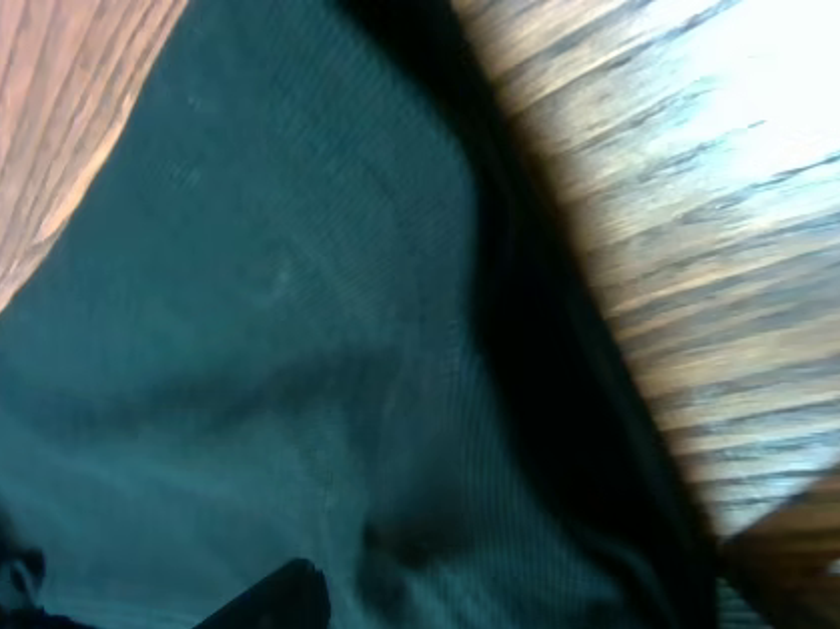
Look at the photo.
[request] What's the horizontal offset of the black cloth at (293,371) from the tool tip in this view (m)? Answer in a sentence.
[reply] The off-center distance of the black cloth at (293,371) from the gripper centerline is 0.042 metres to the left.
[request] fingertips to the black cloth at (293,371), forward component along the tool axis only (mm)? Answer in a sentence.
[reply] The axial distance from the jaws to the black cloth at (293,371) is 38 millimetres.
